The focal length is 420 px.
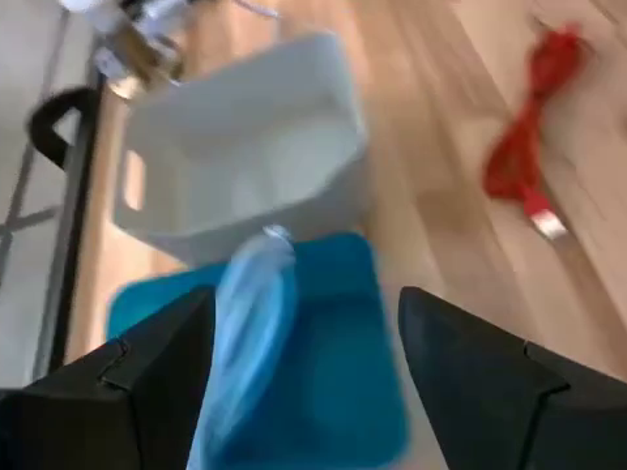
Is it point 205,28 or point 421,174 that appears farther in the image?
point 205,28

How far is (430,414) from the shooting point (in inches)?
3.60

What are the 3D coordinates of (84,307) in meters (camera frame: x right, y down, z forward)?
(-0.215, 0.068, 0.377)

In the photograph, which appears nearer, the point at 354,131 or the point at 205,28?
the point at 354,131

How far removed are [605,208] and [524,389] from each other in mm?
275

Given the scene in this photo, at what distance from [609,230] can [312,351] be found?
204 mm

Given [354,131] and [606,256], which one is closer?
[606,256]

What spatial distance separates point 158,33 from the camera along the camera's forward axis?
0.512 m

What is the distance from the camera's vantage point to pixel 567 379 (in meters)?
0.065

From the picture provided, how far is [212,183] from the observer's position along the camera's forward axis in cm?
39.7

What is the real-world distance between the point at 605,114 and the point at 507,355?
0.319 meters

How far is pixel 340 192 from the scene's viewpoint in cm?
28.6

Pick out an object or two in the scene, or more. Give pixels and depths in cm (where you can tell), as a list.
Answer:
- cable (251, 313)
- blue bin (338, 354): 28.8 cm

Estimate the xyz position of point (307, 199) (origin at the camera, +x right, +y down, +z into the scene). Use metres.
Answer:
(-0.005, -0.024, 0.280)

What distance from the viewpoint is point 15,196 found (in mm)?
2100

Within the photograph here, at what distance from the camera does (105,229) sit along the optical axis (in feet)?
1.362

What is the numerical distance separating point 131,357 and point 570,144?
1.103 ft

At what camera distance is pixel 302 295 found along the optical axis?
309mm
